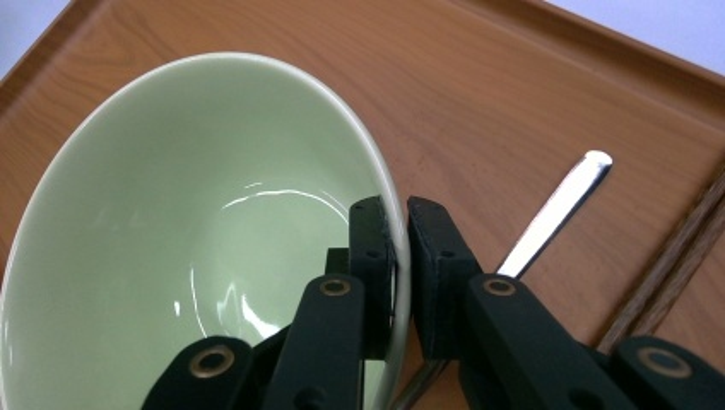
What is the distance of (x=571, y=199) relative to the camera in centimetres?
13.6

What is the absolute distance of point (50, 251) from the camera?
0.096m

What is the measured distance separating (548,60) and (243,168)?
12.8cm

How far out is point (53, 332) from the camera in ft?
0.314

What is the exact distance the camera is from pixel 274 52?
19.4 cm

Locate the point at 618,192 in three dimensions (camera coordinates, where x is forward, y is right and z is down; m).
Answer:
(0.132, 0.092, -0.004)

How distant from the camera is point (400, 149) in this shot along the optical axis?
0.160 meters

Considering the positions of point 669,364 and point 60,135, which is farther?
point 60,135

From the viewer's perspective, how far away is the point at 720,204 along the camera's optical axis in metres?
0.121

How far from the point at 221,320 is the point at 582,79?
17.5 centimetres

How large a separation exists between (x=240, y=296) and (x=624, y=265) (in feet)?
0.468

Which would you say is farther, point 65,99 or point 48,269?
point 65,99

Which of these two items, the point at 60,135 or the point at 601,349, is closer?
the point at 601,349

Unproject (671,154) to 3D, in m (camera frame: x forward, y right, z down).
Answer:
(0.130, 0.109, -0.018)

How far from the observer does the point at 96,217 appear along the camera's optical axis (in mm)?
102

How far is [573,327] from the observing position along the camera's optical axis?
0.125 m

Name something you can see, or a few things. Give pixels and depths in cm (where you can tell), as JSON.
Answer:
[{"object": "tray", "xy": [479, 87], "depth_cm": 15.7}, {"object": "bowl", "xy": [195, 231]}, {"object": "metal spoon", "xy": [554, 212], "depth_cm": 13.6}]

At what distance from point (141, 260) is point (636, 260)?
0.165m
